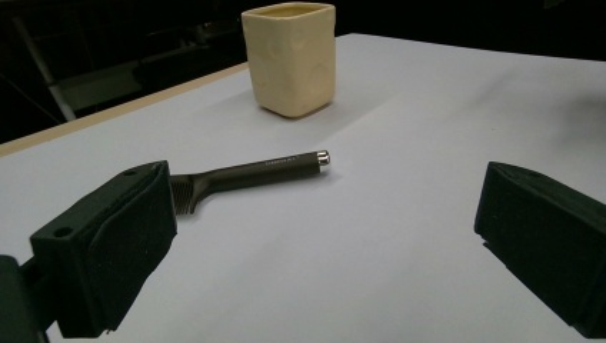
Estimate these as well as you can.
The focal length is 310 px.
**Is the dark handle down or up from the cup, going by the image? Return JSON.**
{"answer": "down"}

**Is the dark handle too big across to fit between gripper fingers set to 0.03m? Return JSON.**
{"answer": false}

